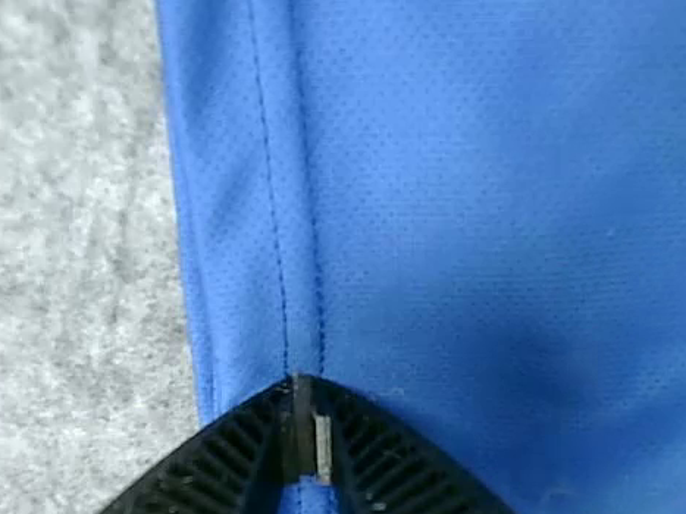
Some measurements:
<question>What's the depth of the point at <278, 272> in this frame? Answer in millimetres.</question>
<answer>109 mm</answer>
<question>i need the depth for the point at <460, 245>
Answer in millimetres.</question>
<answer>109 mm</answer>
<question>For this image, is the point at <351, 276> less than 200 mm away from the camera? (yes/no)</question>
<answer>yes</answer>
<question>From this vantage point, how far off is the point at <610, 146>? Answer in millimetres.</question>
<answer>104 mm</answer>
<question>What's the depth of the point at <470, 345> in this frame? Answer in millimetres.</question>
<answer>115 mm</answer>
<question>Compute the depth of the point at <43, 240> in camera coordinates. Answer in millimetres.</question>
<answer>115 mm</answer>
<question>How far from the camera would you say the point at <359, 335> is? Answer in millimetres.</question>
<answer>114 mm</answer>
